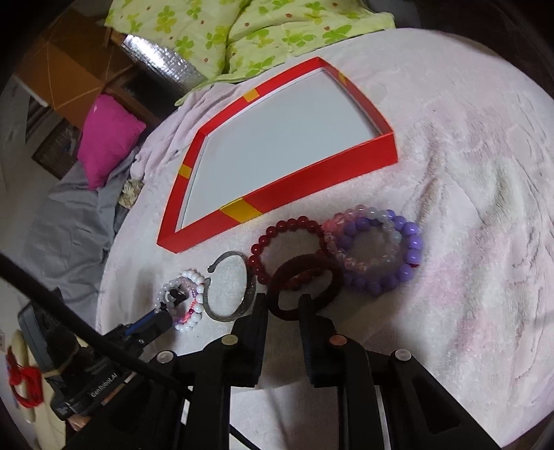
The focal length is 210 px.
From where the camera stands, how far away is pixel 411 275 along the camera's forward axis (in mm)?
97

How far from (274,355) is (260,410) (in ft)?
0.16

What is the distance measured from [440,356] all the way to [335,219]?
109mm

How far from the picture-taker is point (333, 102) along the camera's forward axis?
0.669ft

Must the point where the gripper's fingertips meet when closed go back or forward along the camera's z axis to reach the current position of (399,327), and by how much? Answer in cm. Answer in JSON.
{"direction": "back", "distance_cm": 3.1}

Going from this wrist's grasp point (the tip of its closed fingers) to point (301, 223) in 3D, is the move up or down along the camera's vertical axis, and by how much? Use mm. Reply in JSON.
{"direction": "up", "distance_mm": 52}

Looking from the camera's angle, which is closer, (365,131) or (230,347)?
(230,347)

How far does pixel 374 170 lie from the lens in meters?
0.15

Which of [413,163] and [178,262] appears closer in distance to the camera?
[413,163]

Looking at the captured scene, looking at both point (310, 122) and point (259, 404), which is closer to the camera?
point (259, 404)

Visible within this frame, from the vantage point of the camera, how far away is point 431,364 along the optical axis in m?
0.08

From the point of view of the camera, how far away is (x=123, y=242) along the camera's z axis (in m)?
0.45

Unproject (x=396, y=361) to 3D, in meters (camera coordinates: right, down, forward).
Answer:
(0.044, 0.044, 0.063)

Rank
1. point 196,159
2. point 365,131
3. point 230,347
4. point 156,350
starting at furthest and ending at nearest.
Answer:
1. point 196,159
2. point 156,350
3. point 365,131
4. point 230,347

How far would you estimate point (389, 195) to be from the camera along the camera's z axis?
0.434 feet

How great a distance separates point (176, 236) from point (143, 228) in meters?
0.23

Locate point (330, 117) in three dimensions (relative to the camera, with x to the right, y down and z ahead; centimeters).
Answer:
(5.3, -13.5, 19.4)

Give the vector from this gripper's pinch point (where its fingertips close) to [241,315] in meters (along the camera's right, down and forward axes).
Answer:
(-0.032, 0.019, 0.030)

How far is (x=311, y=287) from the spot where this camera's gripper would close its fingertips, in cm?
2.2

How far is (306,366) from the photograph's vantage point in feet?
0.24

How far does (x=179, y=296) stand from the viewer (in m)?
0.21

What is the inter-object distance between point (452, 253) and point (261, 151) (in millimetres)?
216

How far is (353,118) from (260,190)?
12.2 cm

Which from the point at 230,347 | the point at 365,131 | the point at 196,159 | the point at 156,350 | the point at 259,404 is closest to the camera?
the point at 230,347

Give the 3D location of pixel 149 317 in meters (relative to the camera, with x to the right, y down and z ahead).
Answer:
(-0.127, 0.071, 0.169)

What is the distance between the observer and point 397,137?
148 mm

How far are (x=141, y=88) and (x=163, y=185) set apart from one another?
0.81 metres
